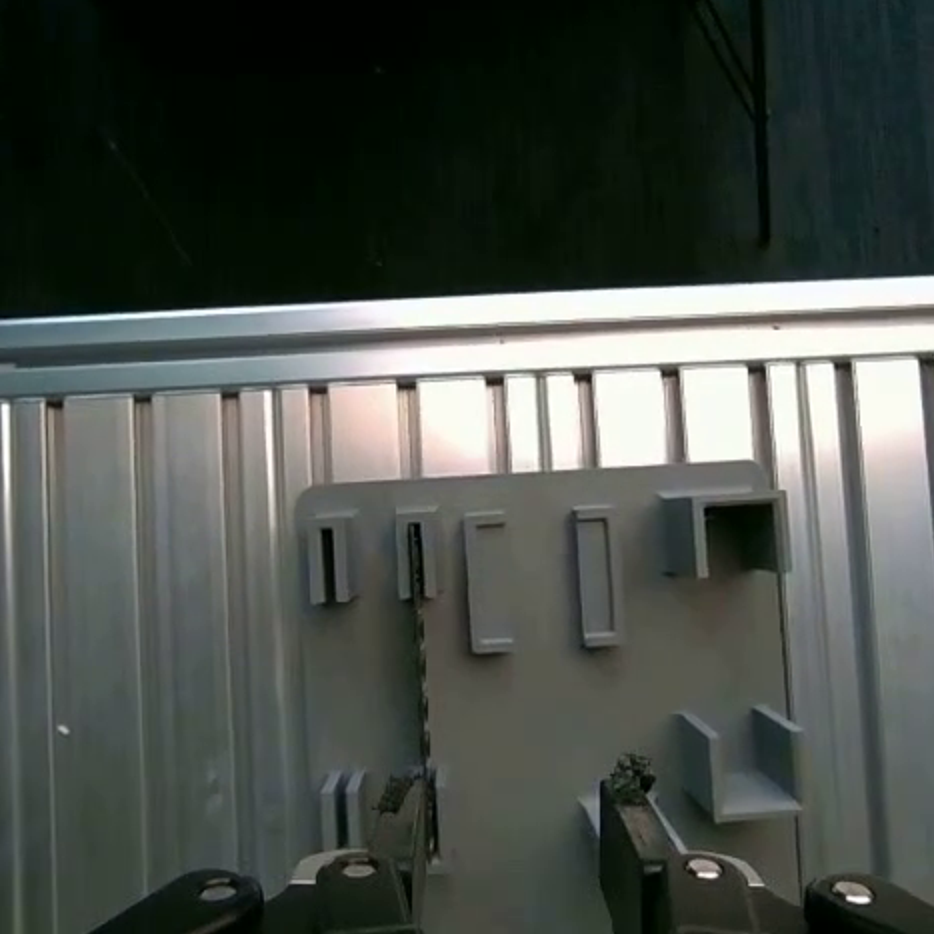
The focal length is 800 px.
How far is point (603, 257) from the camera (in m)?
1.212
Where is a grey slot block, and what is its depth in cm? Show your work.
Position in the image: (765, 789)
Endpoints: (681, 769), (799, 760)
Size in pixels = √((799 - 681)² + (769 - 760)²) = 118 px
True size ≈ 4.8 cm
Distance from the camera = focal length × true size / size in pixels = 800 × 4.8 / 118 = 32.5 cm
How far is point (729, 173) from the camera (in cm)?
122.8
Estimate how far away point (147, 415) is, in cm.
35.9
